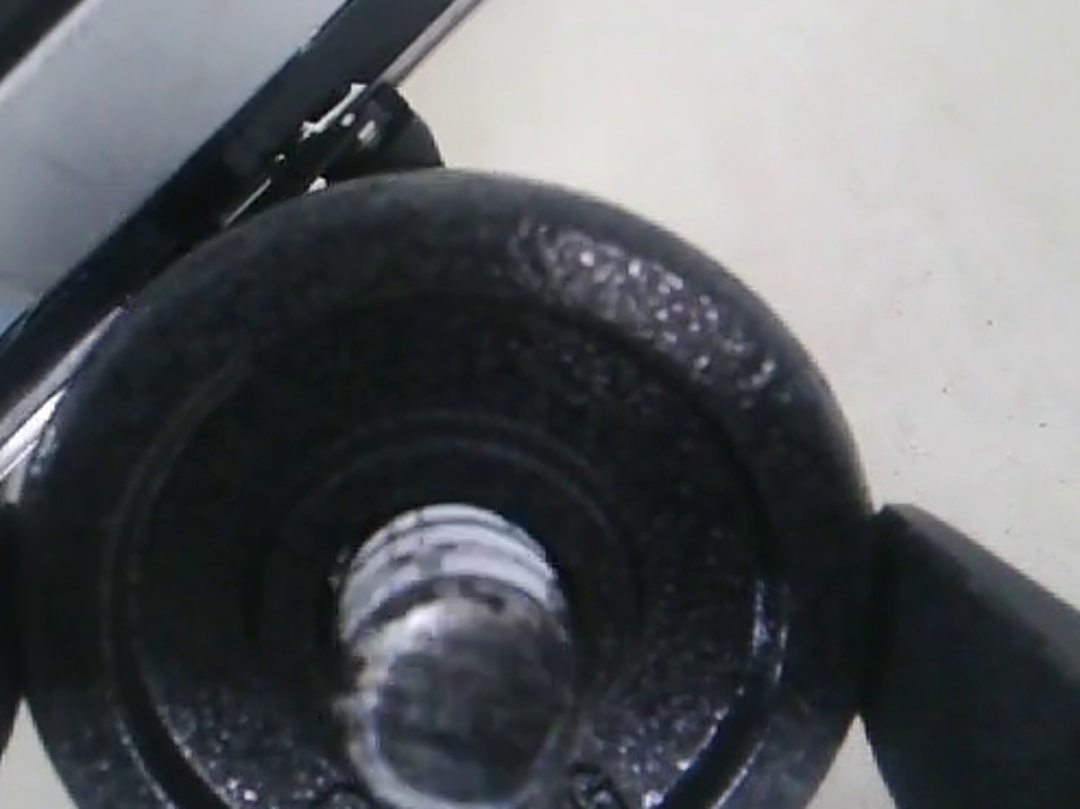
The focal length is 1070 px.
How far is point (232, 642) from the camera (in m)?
0.095
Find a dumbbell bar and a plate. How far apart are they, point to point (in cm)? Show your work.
Dumbbell bar: at (454, 653), depth ≈ 7.9 cm
Plate: at (631, 358), depth ≈ 9.3 cm
Gap in the image plane ≈ 2.6 cm
Depth gap = 9.3 − 7.9 = 1.4 cm
Straight-line distance = √(gap in the image plane² + depth gap²) = √(2.6² + 1.4²) = 3.0 cm
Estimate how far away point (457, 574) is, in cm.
8.5
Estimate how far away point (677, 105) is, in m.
0.602
